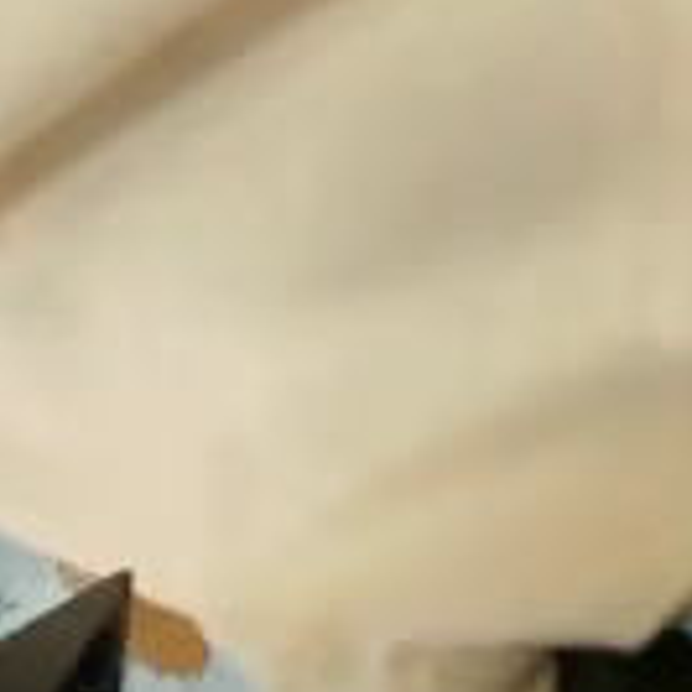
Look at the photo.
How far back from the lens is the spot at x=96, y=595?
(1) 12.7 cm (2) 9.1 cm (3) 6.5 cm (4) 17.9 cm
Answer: (4) 17.9 cm
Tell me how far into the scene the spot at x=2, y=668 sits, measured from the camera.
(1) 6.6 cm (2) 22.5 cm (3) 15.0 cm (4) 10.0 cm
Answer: (3) 15.0 cm
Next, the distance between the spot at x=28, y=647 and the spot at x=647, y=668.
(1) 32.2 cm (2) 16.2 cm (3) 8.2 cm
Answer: (3) 8.2 cm
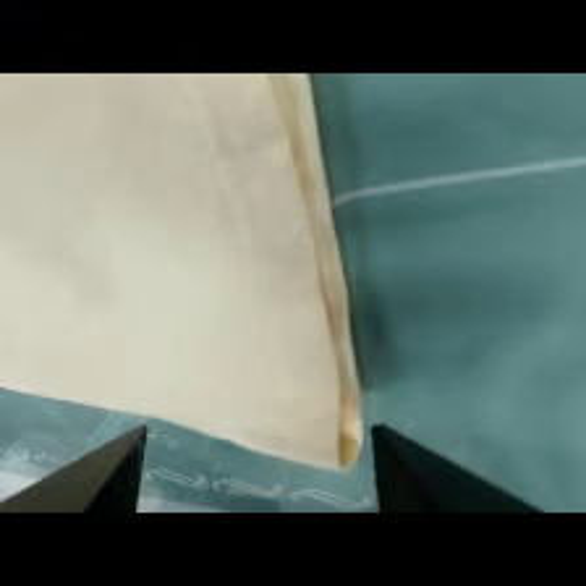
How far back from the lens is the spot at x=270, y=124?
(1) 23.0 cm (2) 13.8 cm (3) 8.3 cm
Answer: (2) 13.8 cm
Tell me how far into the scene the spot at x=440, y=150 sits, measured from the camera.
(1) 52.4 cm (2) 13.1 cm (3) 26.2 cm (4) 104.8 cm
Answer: (2) 13.1 cm
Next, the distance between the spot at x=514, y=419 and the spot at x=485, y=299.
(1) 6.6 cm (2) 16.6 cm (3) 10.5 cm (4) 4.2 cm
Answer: (4) 4.2 cm
